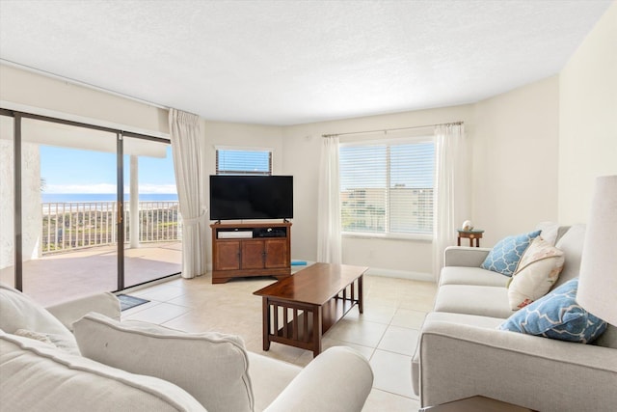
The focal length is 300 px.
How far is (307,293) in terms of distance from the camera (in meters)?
2.44

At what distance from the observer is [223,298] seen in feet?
12.1

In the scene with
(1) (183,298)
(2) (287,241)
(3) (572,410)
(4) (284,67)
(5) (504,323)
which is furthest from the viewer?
(2) (287,241)

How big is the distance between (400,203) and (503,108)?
1773 mm

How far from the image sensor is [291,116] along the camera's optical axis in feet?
15.5

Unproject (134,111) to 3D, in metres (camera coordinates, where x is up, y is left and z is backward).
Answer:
(1.22, 2.26, -3.93)

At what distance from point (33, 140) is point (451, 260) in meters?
4.61

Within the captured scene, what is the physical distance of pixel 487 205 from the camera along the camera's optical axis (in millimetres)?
4016

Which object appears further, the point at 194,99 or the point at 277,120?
the point at 277,120

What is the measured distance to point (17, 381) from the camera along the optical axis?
56 cm

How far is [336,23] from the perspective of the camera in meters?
2.18

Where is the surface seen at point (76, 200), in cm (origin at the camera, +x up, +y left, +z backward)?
(7, 284, -371)

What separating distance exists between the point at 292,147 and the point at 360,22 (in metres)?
3.28

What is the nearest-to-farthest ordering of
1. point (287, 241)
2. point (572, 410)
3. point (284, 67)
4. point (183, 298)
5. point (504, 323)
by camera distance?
point (572, 410) → point (504, 323) → point (284, 67) → point (183, 298) → point (287, 241)

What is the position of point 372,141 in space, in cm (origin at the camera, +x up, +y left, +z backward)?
(101, -100, -473)

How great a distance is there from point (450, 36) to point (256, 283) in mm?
3663

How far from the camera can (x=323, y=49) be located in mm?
2566

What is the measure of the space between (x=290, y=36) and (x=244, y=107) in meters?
2.05

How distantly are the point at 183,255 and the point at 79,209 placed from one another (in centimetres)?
145

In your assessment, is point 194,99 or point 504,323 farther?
point 194,99

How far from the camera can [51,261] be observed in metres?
3.55

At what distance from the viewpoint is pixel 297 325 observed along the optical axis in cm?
255

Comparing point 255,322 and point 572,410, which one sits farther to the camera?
point 255,322
